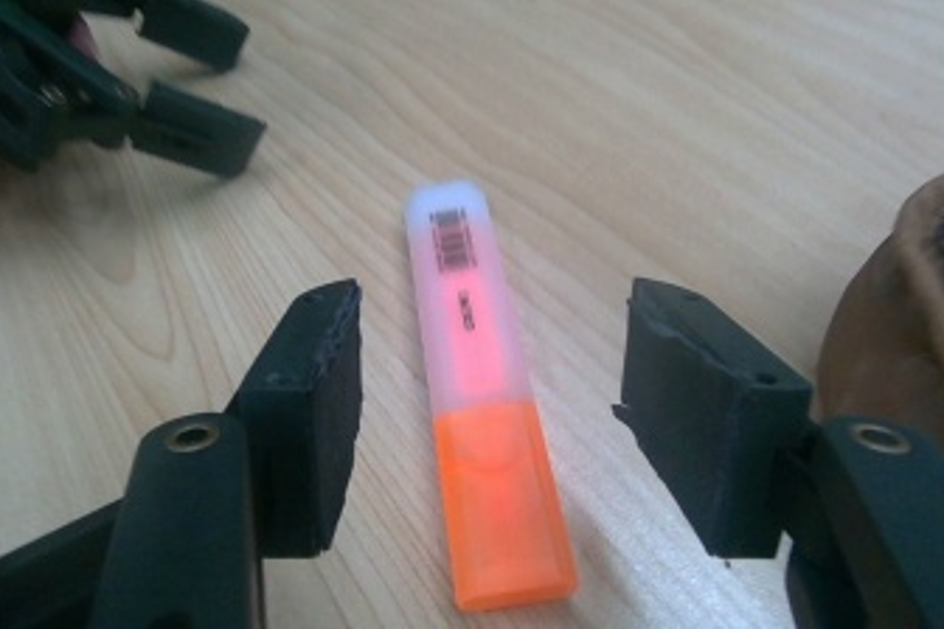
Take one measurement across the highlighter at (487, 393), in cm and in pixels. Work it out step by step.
True size ≈ 2.3 cm
Edges: (430, 403), (530, 387)
Size in pixels = √((530 − 430)² + (403 − 387)²) = 101 px
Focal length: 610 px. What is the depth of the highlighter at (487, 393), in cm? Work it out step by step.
Depth = focal length × true size ÷ size in pixels = 610 × 2.3 ÷ 101 = 13.9 cm
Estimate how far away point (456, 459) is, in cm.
13.2
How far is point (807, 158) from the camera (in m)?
0.195
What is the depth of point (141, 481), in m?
0.061
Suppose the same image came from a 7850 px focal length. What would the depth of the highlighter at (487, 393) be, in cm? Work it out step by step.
Depth = focal length × true size ÷ size in pixels = 7850 × 2.3 ÷ 101 = 178.8 cm
